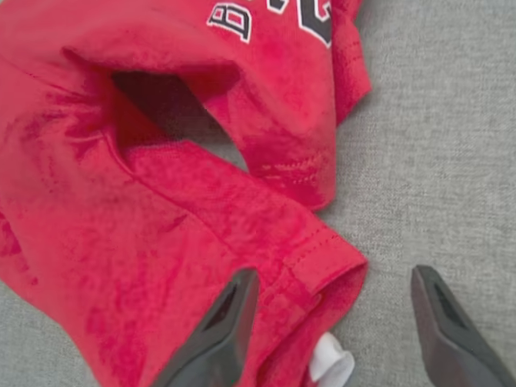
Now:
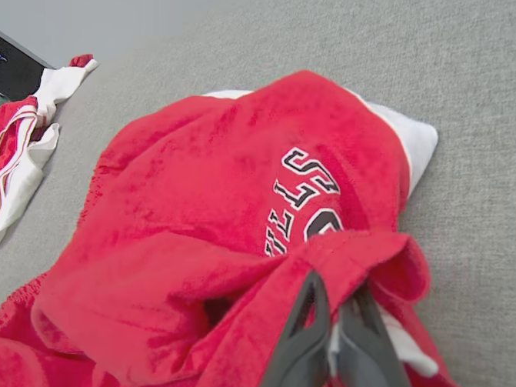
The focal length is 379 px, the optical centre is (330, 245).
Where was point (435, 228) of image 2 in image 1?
[395, 0]
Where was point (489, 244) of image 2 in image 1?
[439, 7]
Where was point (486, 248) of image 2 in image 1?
[437, 10]
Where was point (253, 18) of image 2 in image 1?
out of view
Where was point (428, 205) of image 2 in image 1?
out of view
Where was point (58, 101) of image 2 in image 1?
out of view
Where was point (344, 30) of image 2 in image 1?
out of view
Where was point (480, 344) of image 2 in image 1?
[427, 74]
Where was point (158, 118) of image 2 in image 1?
out of view
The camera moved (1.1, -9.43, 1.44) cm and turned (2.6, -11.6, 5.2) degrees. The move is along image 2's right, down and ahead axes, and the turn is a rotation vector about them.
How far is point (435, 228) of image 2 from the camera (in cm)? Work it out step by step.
Same point in image 1: (395, 0)
Lens distortion: small
Without the rotation = (395, 0) rotated by (-2.6, 11.6, -5.2) degrees = (452, 4)
Shift in y = 4 - 228 = -224 px
Pixels from centre = 4 - 245 = -241 px
Depth = (focal length × move down - pixels from centre × move ahead) / shift = (379 × (-9.43) - (-241) × 1.44) / (-224) = (-3573.97 - (-347.04)) / (-224) = -3226.93 / (-224) = 14.4 cm
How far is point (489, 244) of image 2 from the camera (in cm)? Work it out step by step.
Same point in image 1: (439, 7)
Lens distortion: small
Without the rotation = (439, 7) rotated by (-2.6, 11.6, -5.2) degrees = (500, 1)
Shift in y = 1 - 244 = -243 px
Pixels from centre = 1 - 245 = -244 px
Depth = (focal length × move down - pixels from centre × move ahead) / shift = (379 × (-9.43) - (-244) × 1.44) / (-243) = (-3573.97 - (-351.36)) / (-243) = -3222.61 / (-243) = 13.3 cm
